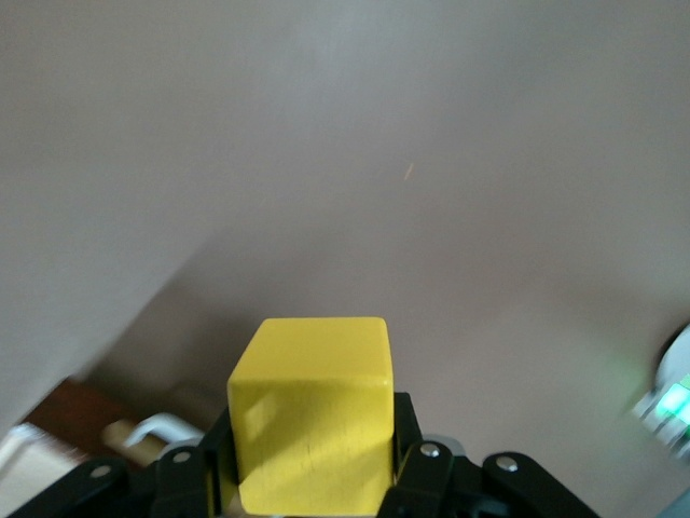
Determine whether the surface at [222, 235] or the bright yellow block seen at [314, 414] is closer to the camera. the bright yellow block seen at [314, 414]
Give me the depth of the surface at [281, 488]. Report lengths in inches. 4.8 in
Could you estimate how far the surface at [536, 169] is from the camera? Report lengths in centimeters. 50.2 cm
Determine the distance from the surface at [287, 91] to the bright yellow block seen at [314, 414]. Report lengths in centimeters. 40.2 cm
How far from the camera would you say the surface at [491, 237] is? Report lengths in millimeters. 516 mm
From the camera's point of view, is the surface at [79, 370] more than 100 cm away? no
